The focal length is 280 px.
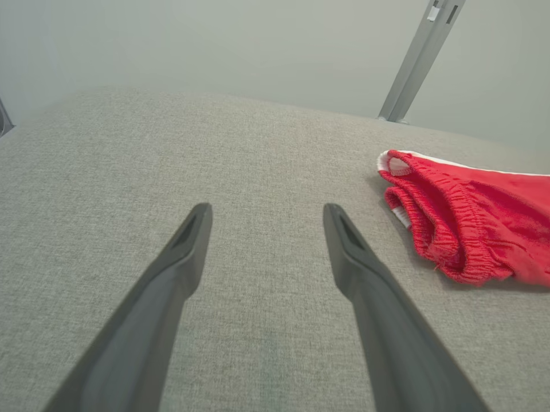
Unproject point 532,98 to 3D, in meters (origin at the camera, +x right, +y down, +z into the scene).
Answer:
(0.640, -0.266, 0.684)

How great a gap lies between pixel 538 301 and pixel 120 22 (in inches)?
30.06

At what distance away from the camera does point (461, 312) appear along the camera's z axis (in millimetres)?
193

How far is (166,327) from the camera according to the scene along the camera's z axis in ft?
0.220

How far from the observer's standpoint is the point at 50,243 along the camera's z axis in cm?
17.7

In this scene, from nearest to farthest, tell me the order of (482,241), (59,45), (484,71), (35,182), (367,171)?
(482,241), (35,182), (367,171), (59,45), (484,71)

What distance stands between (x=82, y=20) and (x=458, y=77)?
841 millimetres

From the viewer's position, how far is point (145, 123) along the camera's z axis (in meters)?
0.291

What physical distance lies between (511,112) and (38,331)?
3.205ft

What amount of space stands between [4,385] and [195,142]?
222mm

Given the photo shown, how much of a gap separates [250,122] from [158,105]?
0.377 feet

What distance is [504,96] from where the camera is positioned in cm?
68.0

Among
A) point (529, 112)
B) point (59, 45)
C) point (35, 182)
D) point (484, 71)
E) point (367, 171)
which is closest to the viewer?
point (35, 182)

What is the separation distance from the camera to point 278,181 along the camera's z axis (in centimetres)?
25.1

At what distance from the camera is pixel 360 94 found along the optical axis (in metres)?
0.668

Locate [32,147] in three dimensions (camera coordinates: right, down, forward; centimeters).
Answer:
(-23.2, -5.6, 24.7)

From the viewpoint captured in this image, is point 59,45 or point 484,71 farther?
point 484,71

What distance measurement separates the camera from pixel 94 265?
172mm

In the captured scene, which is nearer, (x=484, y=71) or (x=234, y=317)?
(x=234, y=317)

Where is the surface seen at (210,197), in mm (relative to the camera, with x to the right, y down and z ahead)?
(-52, -7, 226)

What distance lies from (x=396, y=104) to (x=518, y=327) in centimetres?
61.7

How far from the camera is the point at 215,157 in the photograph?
263 millimetres

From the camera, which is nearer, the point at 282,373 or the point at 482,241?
the point at 282,373
